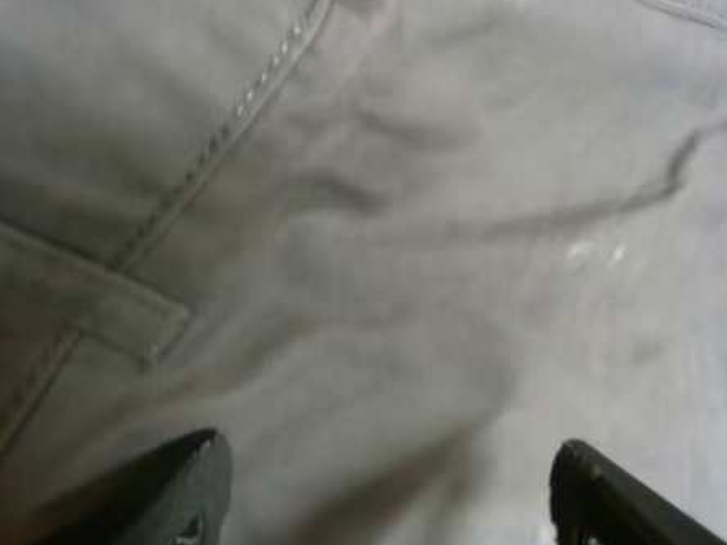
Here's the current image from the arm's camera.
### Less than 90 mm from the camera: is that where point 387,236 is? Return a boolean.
False

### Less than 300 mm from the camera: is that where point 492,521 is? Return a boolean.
True

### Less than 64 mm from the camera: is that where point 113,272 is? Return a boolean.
False

